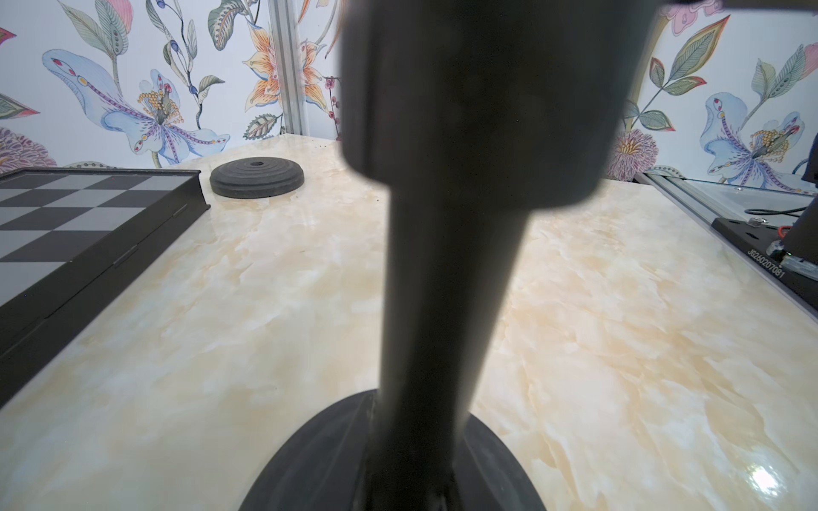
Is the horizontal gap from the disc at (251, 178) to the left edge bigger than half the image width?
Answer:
no
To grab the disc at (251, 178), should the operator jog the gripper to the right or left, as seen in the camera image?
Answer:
left
